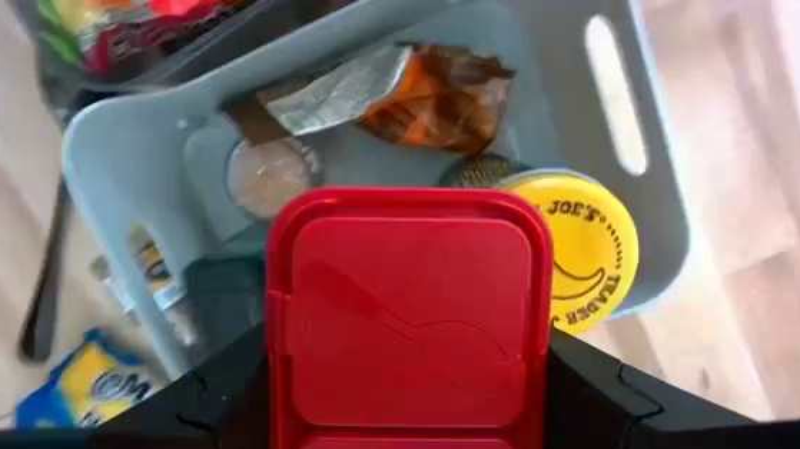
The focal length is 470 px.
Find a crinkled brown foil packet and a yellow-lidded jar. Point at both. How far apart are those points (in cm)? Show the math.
Crinkled brown foil packet: at (421, 93), depth ≈ 18.8 cm
Yellow-lidded jar: at (590, 220), depth ≈ 12.5 cm
Gap across the image ≈ 6.7 cm
Depth gap = 18.8 - 12.5 = 6.3 cm
Straight-line distance = sqrt(gap across the image^2 + depth gap^2) = sqrt(6.7^2 + 6.3^2) = 9.2 cm
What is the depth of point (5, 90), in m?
0.238
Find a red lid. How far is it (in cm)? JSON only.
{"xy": [408, 269], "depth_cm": 7.4}
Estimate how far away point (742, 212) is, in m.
0.227
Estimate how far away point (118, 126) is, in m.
0.169
